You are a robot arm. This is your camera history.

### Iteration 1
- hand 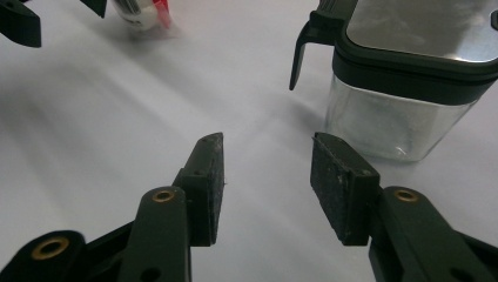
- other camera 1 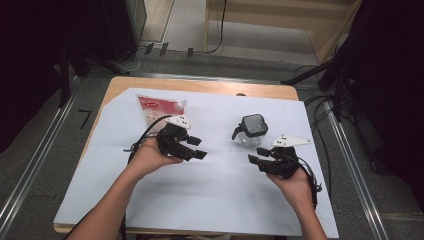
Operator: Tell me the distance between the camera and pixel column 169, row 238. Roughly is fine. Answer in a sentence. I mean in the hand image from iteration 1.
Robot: The depth is 5cm.

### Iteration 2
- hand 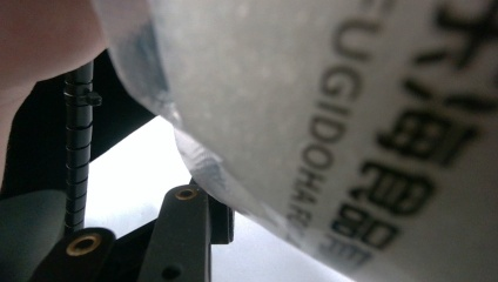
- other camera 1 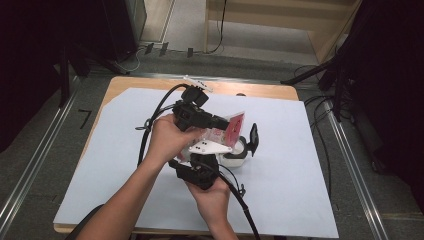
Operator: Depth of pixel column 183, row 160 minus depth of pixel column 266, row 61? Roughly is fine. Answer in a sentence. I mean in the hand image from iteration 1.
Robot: My estimate is -5cm.
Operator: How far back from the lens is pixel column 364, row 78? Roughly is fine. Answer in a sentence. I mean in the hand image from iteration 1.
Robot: Its depth is about 13cm.
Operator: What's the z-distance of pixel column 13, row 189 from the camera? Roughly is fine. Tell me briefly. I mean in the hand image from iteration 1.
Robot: Maybe 22cm.
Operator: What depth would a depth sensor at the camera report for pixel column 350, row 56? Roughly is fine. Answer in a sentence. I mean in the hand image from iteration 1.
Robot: It's 12cm away.
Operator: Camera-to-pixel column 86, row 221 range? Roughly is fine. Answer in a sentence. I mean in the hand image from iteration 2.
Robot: Pixel column 86, row 221 sits about 29cm away.
